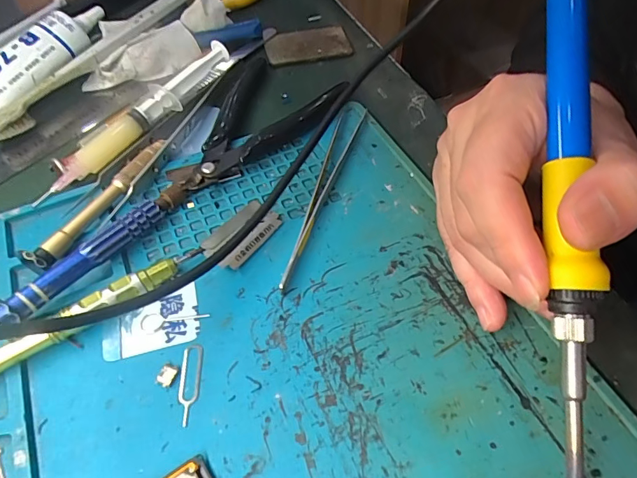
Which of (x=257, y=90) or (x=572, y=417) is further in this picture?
(x=257, y=90)

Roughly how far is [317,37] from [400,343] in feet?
0.781

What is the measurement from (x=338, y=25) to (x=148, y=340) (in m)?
0.264

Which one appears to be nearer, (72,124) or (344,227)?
(344,227)

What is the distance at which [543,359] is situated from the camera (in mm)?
180

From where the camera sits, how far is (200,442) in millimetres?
167

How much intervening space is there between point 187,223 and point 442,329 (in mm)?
136

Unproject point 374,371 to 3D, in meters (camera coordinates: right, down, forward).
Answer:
(0.024, 0.055, 0.181)

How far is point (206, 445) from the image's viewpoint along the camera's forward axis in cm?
16.6

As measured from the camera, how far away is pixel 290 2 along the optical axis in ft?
1.223

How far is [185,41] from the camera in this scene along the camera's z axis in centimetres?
31.4

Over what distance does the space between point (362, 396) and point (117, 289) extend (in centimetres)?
11.5

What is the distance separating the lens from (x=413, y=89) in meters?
0.285

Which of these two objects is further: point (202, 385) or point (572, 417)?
point (202, 385)

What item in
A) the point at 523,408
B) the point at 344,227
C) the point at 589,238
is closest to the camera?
the point at 589,238

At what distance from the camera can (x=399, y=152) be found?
253mm

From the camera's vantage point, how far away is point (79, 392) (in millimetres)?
180

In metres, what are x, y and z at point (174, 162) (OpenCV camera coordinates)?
(-0.081, -0.043, 0.251)

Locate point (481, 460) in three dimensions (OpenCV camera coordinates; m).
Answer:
(0.061, 0.082, 0.160)

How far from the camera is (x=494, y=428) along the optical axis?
0.545 feet

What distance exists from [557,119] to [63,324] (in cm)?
18.7

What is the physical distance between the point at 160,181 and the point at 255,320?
10.4cm

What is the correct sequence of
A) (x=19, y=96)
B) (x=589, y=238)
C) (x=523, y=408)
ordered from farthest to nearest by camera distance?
(x=19, y=96)
(x=523, y=408)
(x=589, y=238)
